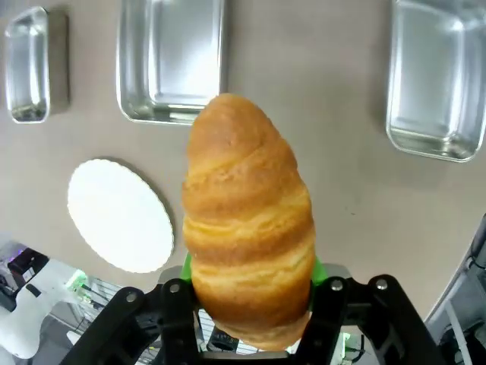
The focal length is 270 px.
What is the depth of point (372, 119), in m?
0.293
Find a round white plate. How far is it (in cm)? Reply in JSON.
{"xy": [118, 214], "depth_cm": 43.7}
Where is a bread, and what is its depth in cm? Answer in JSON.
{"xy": [248, 227], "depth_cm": 9.3}
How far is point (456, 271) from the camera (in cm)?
34.7
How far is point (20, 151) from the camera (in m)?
0.448
